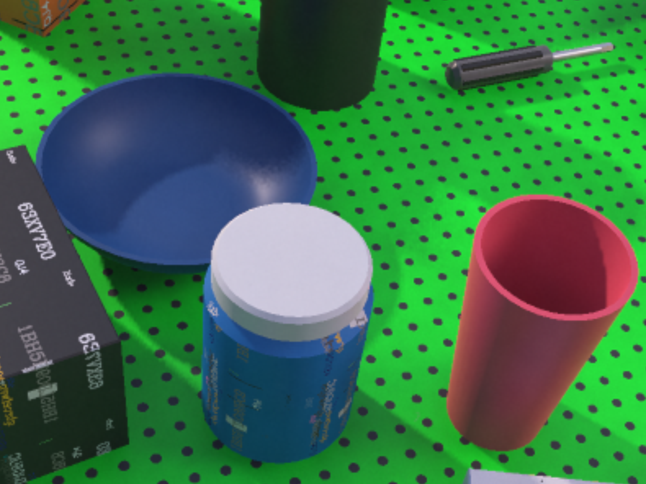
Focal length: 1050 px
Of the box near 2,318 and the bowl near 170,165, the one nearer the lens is the box.
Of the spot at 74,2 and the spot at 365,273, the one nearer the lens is the spot at 365,273.
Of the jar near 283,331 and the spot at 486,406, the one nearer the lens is the jar near 283,331.
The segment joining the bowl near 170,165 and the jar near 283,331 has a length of 21.7 centimeters.
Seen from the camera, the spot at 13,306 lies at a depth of 42.7 centimeters.
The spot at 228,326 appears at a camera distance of 41.8 centimeters.
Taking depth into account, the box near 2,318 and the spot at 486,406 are 20.9 centimeters apart.
